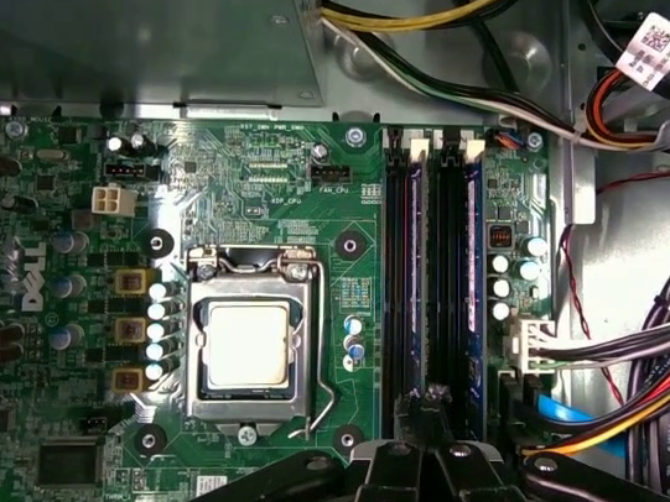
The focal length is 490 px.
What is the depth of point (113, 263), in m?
0.19
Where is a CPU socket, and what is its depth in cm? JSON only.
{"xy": [247, 343], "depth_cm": 18.4}
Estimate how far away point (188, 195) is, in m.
0.19
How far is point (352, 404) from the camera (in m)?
0.19
